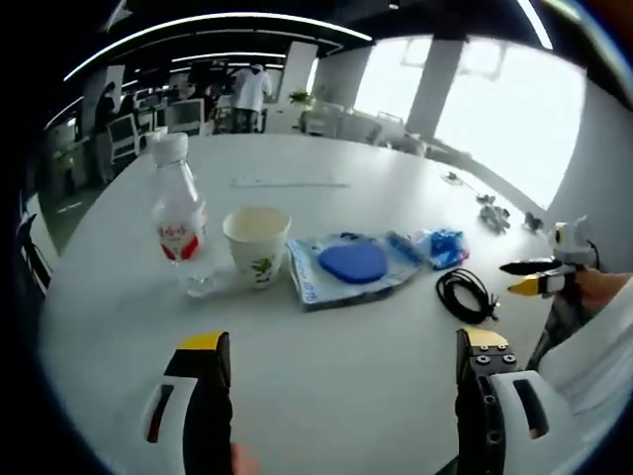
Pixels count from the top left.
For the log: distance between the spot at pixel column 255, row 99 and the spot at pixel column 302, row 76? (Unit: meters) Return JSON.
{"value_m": 3.25}

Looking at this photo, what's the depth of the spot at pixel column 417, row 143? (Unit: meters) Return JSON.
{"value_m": 1.91}

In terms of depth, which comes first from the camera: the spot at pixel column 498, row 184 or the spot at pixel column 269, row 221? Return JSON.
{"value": "spot at pixel column 269, row 221"}

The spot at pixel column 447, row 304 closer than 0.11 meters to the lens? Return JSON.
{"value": false}

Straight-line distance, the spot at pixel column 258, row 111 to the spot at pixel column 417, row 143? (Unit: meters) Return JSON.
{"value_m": 2.00}

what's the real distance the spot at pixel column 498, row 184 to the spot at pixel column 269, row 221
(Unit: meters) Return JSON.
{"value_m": 2.40}

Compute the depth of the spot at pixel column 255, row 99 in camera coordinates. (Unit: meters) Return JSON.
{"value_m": 2.02}

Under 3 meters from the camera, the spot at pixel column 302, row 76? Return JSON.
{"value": false}

